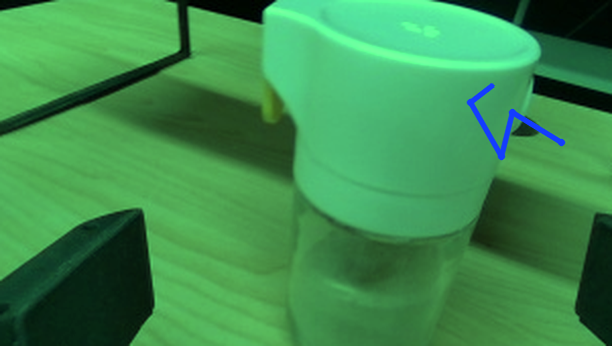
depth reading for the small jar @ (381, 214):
9 cm
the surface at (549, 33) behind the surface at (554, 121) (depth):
105 cm
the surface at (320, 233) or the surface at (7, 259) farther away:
the surface at (7, 259)
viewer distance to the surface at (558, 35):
130 cm
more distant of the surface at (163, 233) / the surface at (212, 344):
the surface at (163, 233)
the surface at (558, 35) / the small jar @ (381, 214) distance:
148 cm
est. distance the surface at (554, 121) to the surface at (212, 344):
24 cm
